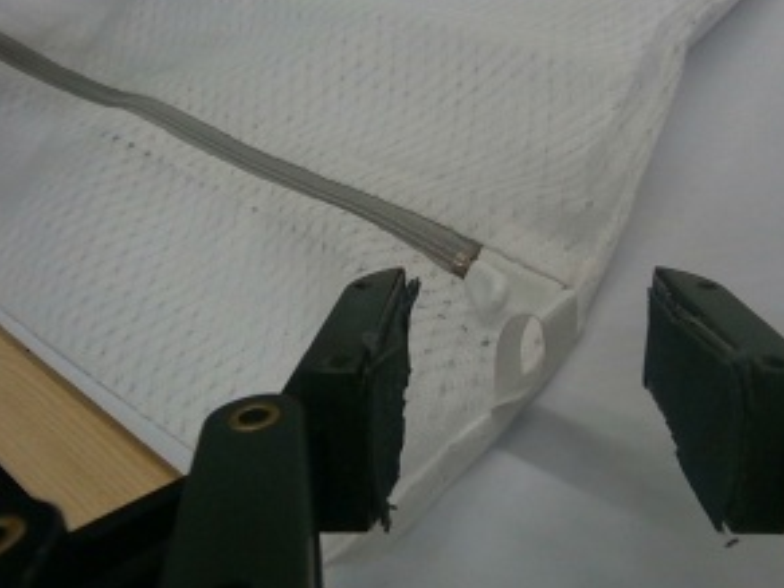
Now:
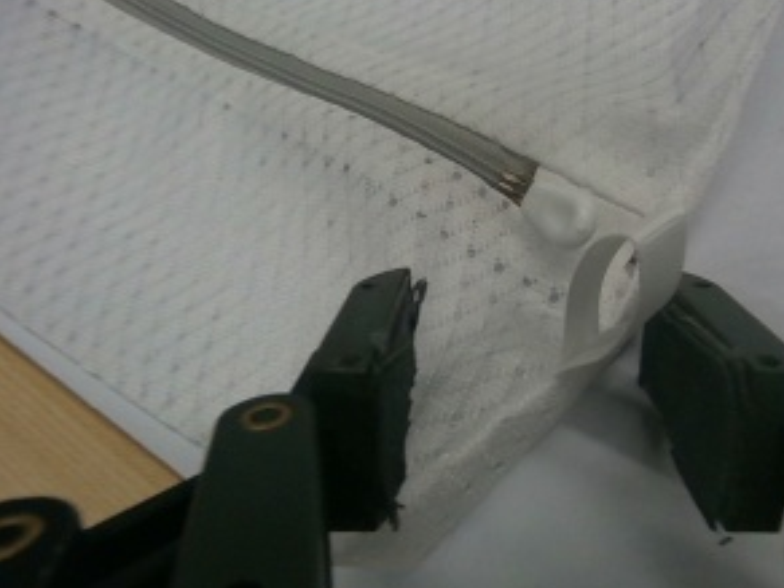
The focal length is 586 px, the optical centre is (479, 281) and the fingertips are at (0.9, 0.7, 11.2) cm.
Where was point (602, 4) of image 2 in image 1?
[540, 119]
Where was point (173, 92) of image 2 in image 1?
[215, 200]
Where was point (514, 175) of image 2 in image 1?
[464, 254]
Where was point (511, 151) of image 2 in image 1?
[461, 236]
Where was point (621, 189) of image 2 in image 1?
[543, 261]
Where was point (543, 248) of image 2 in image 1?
[478, 312]
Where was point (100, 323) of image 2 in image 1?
[153, 377]
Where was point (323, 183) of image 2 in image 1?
[320, 265]
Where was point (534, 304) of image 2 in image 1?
[474, 353]
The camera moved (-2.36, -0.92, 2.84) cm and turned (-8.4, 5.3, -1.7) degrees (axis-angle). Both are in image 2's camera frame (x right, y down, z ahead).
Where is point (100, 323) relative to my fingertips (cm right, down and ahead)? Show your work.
Match in image 1: (153, 377)
Lens distortion: small
With the camera's turn undone = (153, 377) rotated by (8.4, -5.3, 1.7) degrees = (81, 282)
Disparity in y = 282 - 323 = -41 px
Pixels from centre = 282 - 281 = 1 px
Depth = (focal length · move down - pixels from centre · move ahead) / disparity = (586 · (-0.92) - 1 · 2.84) / (-41) = (-539.12 - 2.84) / (-41) = -541.96 / (-41) = 13.2 cm
Right of the camera = (x - centre x) · depth / focal length = (100 - 479) · 13.2 / 586 = -8.5 cm
Down from the camera = (y - centre y) · depth / focal length = (323 - 281) · 13.2 / 586 = 0.9 cm
From the fingertips = (right, down, depth) - fingertips = (-8.5, 0.9, 13.2) - (0.9, 0.7, 11.2) = (-9.4, 0.2, 2.0) cm
Between the fingers? no
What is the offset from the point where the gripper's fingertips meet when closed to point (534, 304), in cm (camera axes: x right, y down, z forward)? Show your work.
Match in image 1: (474, 353)
Lens distortion: small
With the camera's turn undone = (474, 353) rotated by (8.4, -5.3, 1.7) degrees = (419, 266)
Disparity in x = 419 - 534 = -115 px
Pixels from centre = 419 - 479 = -60 px
Depth = (focal length · move right - pixels from centre · move ahead) / disparity = (586 · (-2.36) - (-60) · 2.84) / (-115) = (-1382.96 - (-170.4)) / (-115) = -1212.56 / (-115) = 10.5 cm
Right of the camera = (x - centre x) · depth / focal length = (534 - 479) · 10.5 / 586 = 1.0 cm
Down from the camera = (y - centre y) · depth / focal length = (304 - 281) · 10.5 / 586 = 0.4 cm
From the fingertips = (right, down, depth) - fingertips = (1.0, 0.4, 10.5) - (0.9, 0.7, 11.2) = (0.1, -0.3, -0.7) cm
Between the fingers? yes
